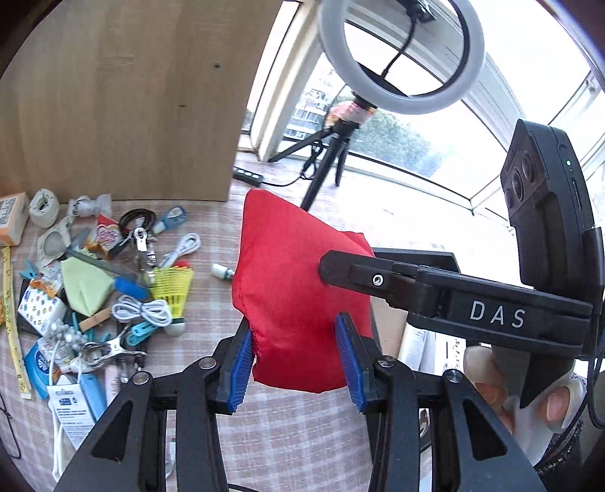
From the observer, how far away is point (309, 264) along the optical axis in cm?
12.3

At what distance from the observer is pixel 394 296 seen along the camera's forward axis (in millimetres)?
86

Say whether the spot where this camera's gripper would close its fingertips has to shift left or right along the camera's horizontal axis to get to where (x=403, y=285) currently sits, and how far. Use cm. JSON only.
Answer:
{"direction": "right", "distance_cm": 3.9}

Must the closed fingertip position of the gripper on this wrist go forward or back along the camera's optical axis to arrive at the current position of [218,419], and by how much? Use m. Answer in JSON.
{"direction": "forward", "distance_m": 0.081}

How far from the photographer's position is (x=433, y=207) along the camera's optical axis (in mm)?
619

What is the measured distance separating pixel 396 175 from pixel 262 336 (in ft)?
1.998

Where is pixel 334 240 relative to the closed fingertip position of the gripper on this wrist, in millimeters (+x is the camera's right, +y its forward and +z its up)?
(20, 2, 44)

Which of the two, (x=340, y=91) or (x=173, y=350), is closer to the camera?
(x=173, y=350)

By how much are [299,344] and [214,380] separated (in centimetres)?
5.3

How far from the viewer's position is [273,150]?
40.9cm

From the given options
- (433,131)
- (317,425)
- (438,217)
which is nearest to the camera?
(317,425)

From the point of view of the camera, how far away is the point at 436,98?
0.780ft

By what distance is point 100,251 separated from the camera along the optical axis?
0.227 m

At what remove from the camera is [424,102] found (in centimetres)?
24.3

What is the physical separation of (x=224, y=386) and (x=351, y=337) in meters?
0.057

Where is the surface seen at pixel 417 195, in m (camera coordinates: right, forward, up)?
(0.348, 0.604, 0.179)

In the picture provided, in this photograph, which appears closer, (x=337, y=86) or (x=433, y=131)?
(x=337, y=86)

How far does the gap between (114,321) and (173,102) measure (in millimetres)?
273

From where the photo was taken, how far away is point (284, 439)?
22.5cm

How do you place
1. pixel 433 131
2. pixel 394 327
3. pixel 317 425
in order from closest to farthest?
pixel 317 425 → pixel 394 327 → pixel 433 131

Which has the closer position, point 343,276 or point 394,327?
point 343,276

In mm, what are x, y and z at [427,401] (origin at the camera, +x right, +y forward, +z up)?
(45, 61, -51)

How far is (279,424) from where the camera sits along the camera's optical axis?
23.3 centimetres

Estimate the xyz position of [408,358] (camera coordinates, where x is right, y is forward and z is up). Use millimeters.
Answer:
(173, 313, -161)

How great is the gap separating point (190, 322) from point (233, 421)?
133mm

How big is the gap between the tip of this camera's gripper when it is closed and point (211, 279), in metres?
0.196

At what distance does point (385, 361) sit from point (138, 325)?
0.239 m
